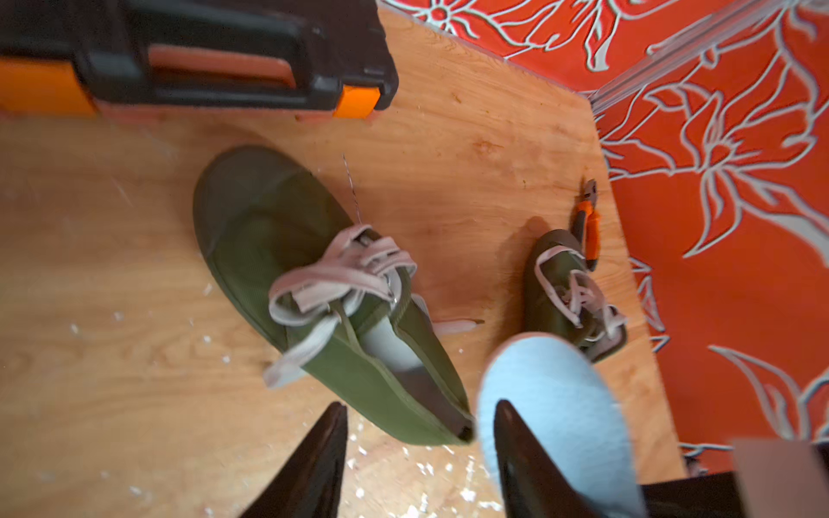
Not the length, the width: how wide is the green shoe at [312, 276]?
10.8 cm.
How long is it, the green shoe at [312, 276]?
22.8 cm.
